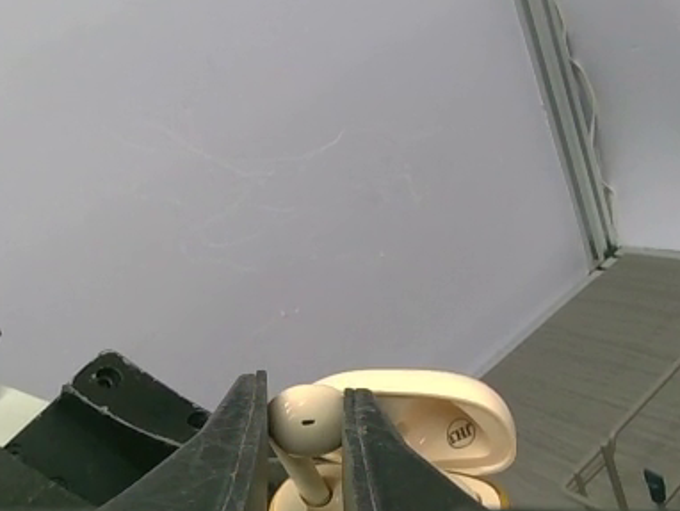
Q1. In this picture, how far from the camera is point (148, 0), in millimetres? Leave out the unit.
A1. 602

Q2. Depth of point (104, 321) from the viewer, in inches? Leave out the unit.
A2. 24.0

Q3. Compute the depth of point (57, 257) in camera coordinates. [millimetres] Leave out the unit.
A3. 583

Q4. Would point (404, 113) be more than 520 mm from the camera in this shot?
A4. Yes.

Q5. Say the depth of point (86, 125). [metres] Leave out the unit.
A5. 0.585

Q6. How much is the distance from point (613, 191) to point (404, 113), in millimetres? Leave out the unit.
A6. 329

